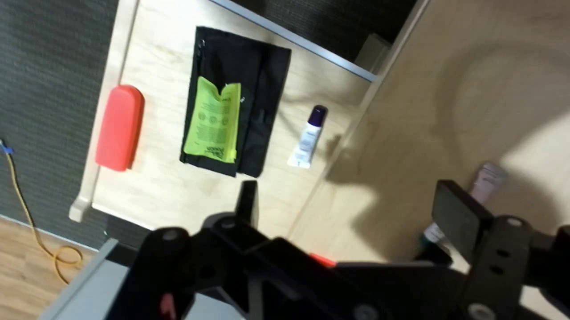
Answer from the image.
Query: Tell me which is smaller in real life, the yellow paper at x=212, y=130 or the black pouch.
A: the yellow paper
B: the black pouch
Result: A
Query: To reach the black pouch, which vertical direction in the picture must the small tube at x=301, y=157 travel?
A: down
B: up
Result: B
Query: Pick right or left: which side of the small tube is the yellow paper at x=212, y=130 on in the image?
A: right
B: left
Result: B
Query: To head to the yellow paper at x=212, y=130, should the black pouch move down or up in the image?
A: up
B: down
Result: B
